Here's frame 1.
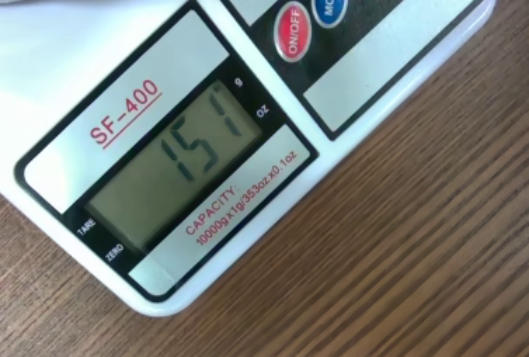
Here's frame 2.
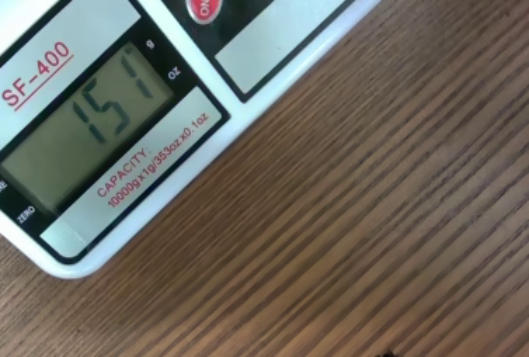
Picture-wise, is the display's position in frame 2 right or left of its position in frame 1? left
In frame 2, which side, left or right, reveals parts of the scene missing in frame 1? right
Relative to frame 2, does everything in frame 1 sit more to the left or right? right
